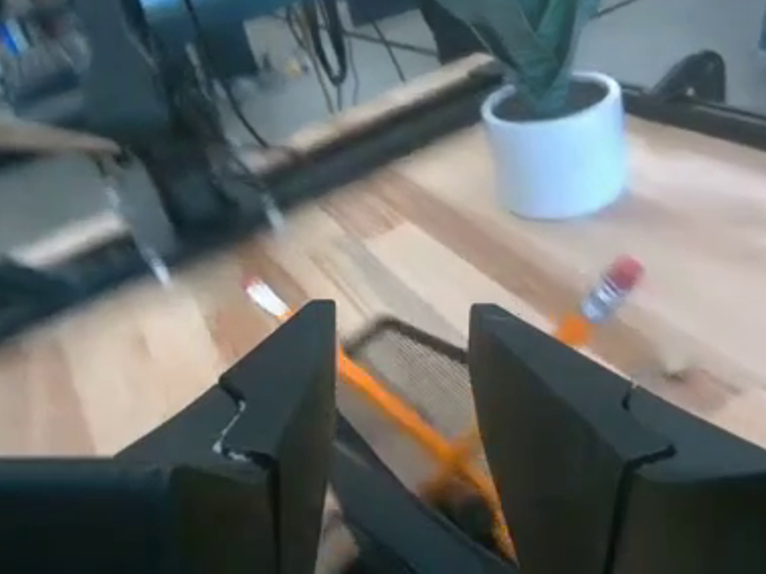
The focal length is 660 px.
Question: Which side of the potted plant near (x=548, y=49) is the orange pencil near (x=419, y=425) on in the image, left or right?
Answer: Left

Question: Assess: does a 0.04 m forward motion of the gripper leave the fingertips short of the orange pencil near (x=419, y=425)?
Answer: Yes

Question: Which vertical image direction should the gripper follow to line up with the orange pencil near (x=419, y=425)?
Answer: Down

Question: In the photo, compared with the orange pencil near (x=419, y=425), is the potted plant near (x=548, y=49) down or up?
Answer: Up

